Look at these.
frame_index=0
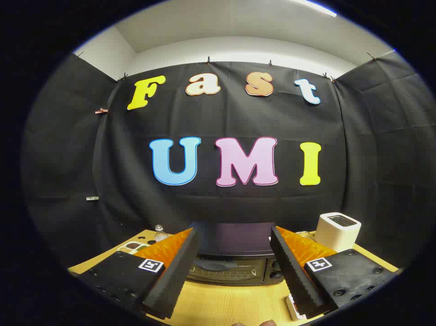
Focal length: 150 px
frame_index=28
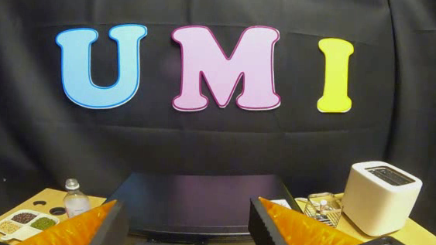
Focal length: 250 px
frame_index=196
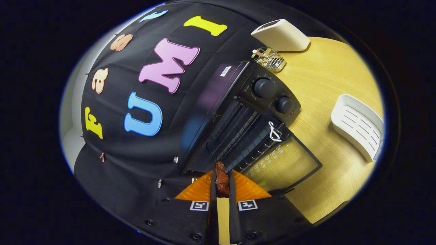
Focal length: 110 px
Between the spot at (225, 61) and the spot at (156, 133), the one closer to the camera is the spot at (225, 61).
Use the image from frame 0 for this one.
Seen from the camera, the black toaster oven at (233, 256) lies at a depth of 0.283 m.
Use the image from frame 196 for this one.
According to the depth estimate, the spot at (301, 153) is 0.191 m from the camera.
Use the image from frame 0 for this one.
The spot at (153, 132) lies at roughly 0.879 m from the camera.
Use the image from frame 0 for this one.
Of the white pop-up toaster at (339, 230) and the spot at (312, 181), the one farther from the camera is the spot at (312, 181).
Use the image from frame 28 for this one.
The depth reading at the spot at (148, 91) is 0.785 m.
